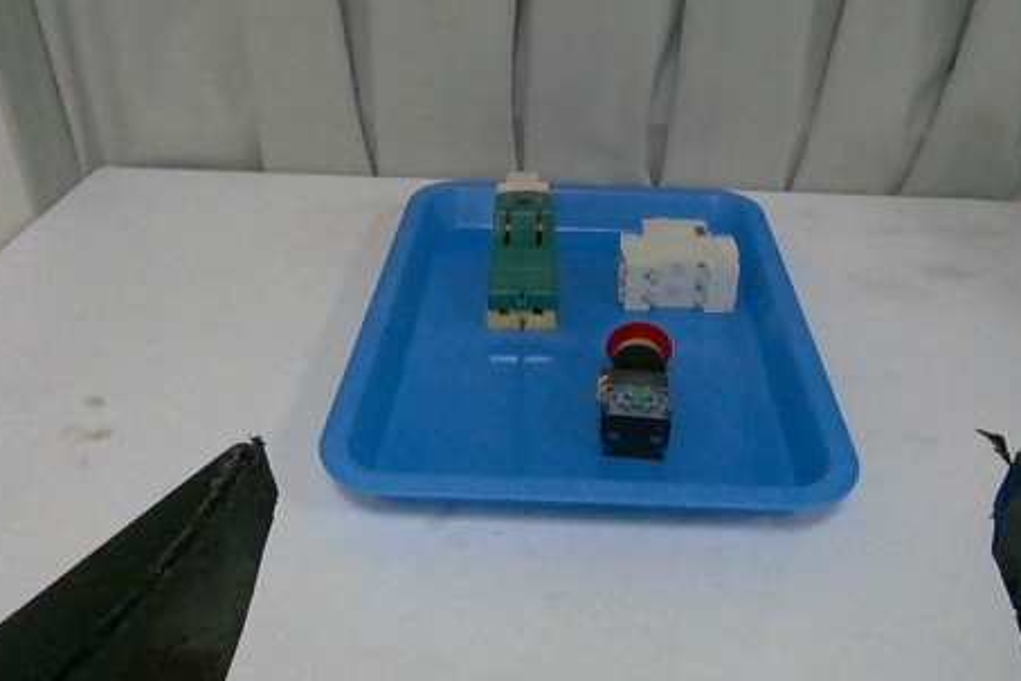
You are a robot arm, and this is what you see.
1. Give me the depth of the blue tray @ x=455, y=407.
50.4 cm
2. Any idea how wide the white breaker @ x=680, y=266 is?
7.6 cm
3. If you measured straight from the white breaker @ x=680, y=266 to the blue tray @ x=455, y=407 with a ruler, what would you get?
17.4 cm
4. Compute the depth of the white breaker @ x=680, y=266 in camera coordinates.
57.6 cm
